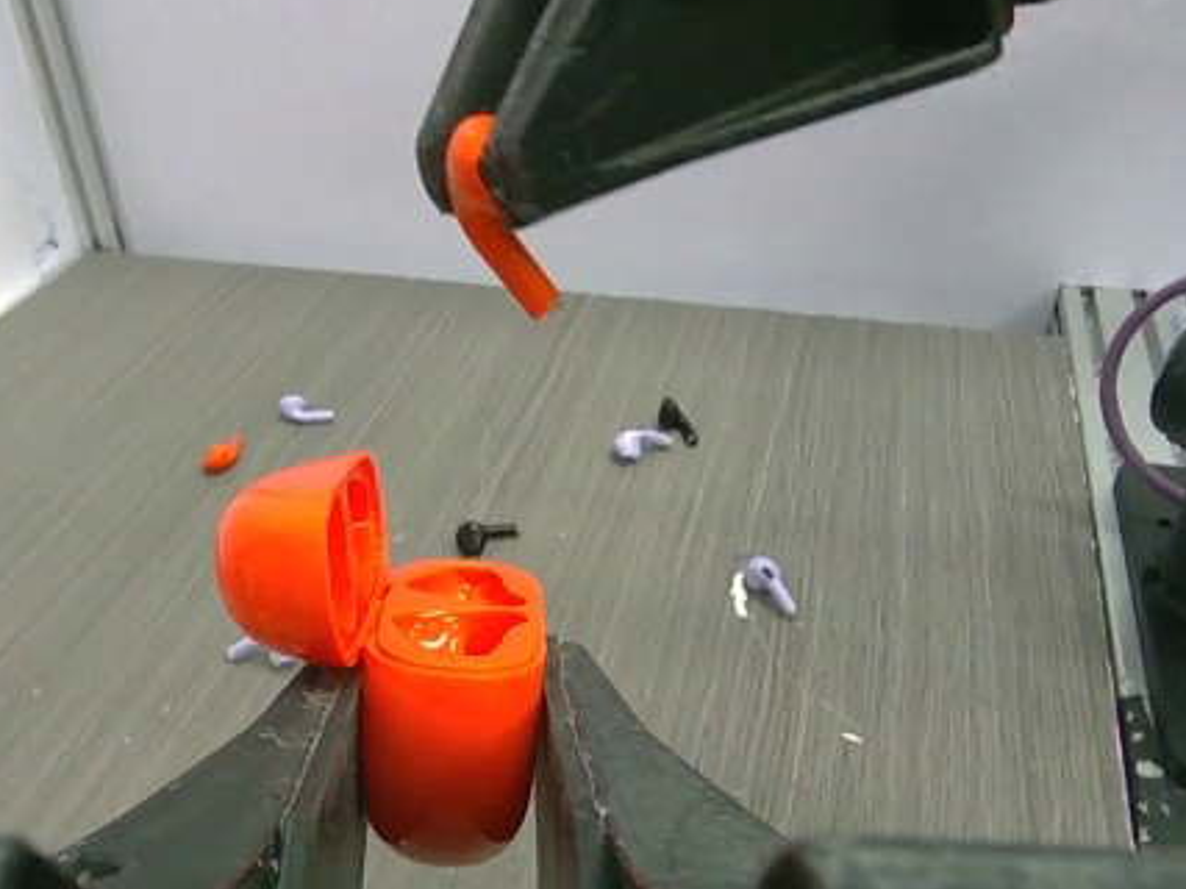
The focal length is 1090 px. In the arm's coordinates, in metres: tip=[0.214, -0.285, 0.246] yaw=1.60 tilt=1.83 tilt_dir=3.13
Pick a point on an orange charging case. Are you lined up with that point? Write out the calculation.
Orange charging case: at (454, 704)
Going straight down, the gripper lands at: (442, 661)
Offset right in the picture ≈ 0.004 m
Offset up in the picture ≈ -0.029 m
Picture right, in the arm's axes = (cos(yaw), sin(yaw)) = (cos(1.60), sin(1.60)) = (-0.029, 1.000)
Picture up, in the arm's axes = (-sin(yaw), cos(yaw)) = (-1.000, -0.029)
Move = offset right · picture right + offset up · picture up = 0.004 · (-0.029, 1.000) + (-0.029) · (-1.000, -0.029) = (0.029, 0.005) m
New position = tip + move = (0.214, -0.285) + (0.029, 0.005) = (0.243, -0.280) m
Length of the move = √(0.029² + 0.005²) = 0.029 m
Lined up (within 0.02 m)? 0.029 ≥ 0.02, so no
